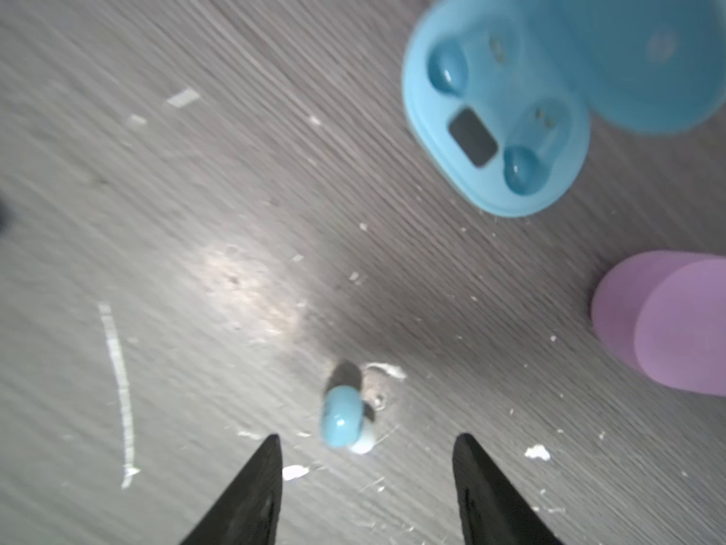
the closed pink case at pixel (x=713, y=326) z distance from camera: 8.6 cm
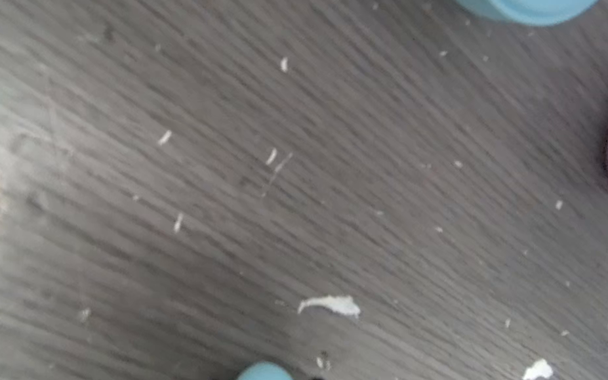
the surface at (x=241, y=98) z distance from camera: 8.2 cm
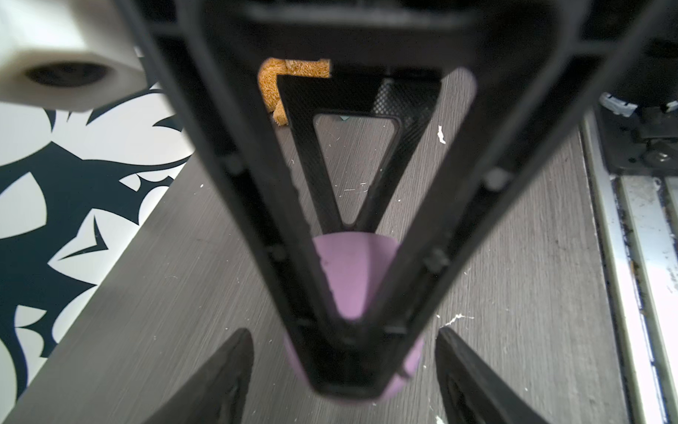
the surface at (x=240, y=414) z distance from camera: 9.3 cm
